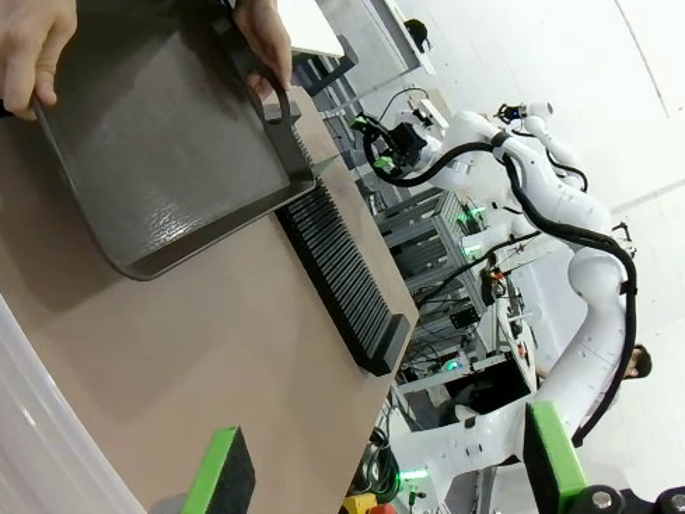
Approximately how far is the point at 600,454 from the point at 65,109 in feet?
13.037

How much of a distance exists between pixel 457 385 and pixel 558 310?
4.147ft

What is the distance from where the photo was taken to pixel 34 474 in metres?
0.291

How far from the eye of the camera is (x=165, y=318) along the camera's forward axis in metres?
0.502

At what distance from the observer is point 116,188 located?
16.53 inches

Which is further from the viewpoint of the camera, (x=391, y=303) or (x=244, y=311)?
(x=391, y=303)

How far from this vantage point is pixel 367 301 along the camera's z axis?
899mm

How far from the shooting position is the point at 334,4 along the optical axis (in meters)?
3.824

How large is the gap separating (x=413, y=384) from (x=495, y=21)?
2.859m

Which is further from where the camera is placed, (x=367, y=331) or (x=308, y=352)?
(x=367, y=331)

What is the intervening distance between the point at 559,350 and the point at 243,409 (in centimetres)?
236.8

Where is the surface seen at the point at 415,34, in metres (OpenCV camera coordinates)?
(0.511, -1.566, 3.320)

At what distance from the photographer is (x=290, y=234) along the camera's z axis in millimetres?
789

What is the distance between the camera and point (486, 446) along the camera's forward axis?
3.140 feet

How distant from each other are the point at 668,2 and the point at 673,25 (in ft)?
0.661

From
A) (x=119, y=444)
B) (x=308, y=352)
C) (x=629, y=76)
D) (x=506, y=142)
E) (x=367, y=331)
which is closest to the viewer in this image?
(x=119, y=444)

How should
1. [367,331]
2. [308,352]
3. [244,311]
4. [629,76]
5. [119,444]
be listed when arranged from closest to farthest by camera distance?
[119,444]
[244,311]
[308,352]
[367,331]
[629,76]

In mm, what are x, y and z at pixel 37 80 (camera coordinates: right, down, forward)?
(-231, -137, 323)

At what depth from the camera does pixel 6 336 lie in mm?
249

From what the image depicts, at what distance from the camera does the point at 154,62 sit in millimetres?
517

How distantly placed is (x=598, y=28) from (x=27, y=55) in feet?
13.860

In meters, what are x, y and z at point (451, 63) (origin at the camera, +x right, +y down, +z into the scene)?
(0.887, -1.577, 3.879)

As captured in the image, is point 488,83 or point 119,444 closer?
point 119,444
